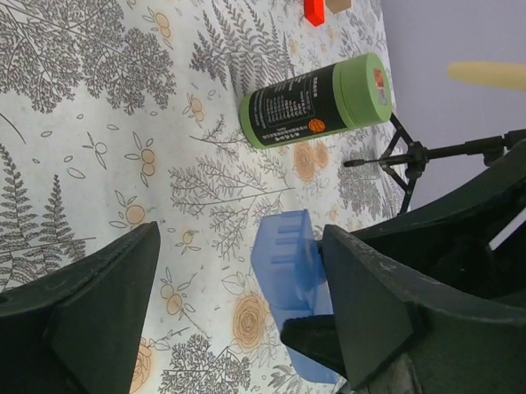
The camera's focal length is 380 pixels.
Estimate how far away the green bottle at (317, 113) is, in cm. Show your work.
True span ≈ 4.7 cm
Opposite edges: (307, 73), (323, 136)
Span in pixels = √((323 - 307)² + (136 - 73)²) = 65 px
Distance = focal length · true span / span in pixels = 380 · 4.7 / 65 = 27.5 cm
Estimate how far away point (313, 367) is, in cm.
17.7
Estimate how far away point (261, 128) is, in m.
0.300
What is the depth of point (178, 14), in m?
0.269
